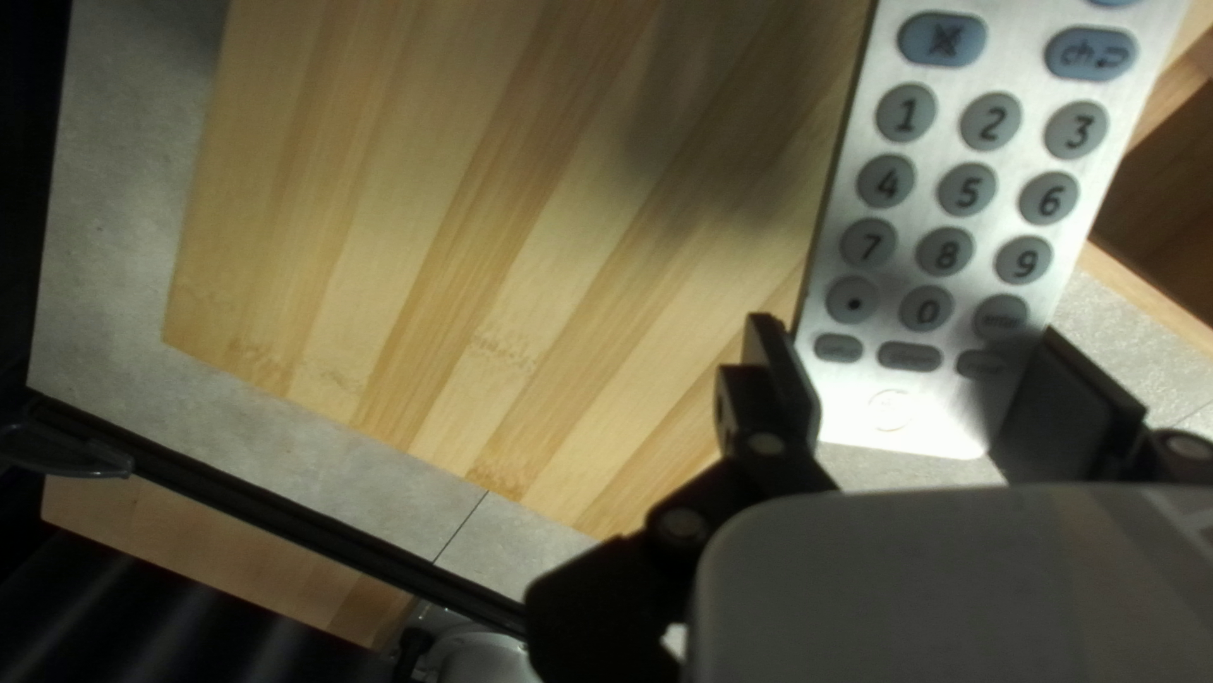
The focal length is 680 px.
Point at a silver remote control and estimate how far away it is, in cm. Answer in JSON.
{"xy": [930, 272], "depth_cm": 13.2}
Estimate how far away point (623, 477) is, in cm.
23.7
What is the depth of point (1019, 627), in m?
0.07
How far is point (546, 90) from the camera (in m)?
0.17
